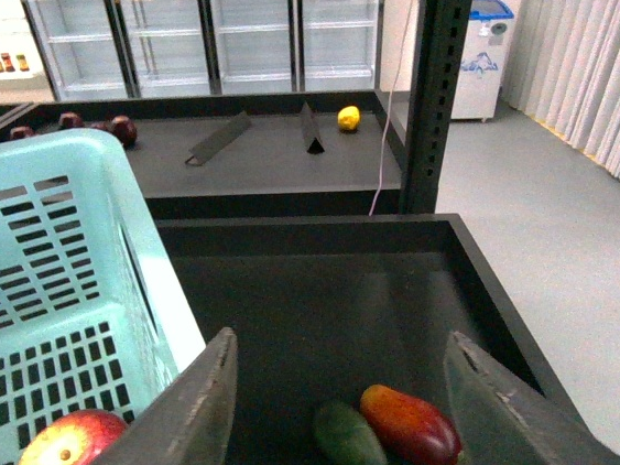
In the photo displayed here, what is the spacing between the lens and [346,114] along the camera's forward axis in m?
1.210

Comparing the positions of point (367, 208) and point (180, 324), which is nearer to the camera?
point (180, 324)

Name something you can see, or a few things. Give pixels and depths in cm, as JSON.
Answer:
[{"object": "yellow fruit", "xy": [347, 118], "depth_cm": 120.2}, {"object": "black tray", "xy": [478, 276], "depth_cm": 65.4}, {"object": "black post", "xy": [435, 89], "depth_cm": 68.7}, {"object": "dark green oval fruit", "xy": [349, 440], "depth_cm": 47.1}, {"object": "red-orange mango", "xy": [411, 424], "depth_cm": 47.8}]

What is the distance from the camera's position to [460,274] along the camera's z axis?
0.725 metres

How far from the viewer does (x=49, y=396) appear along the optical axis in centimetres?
35.6

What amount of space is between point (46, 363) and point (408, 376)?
1.343ft

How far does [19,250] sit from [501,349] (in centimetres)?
53.4

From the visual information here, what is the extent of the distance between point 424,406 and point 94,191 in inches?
16.03

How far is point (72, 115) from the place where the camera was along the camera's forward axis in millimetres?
1177

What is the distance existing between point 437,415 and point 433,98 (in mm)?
467

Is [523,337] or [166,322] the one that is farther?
[523,337]

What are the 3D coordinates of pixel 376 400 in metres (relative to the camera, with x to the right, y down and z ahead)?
(0.077, 0.197, 0.507)

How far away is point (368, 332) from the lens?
66.5 cm

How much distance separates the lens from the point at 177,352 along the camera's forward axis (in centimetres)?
19.0

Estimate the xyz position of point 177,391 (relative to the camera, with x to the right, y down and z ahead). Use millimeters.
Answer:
(-23, 27, 74)

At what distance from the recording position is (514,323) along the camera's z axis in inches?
21.61

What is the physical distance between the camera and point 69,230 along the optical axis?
1.119 feet

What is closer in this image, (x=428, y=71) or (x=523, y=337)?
(x=523, y=337)
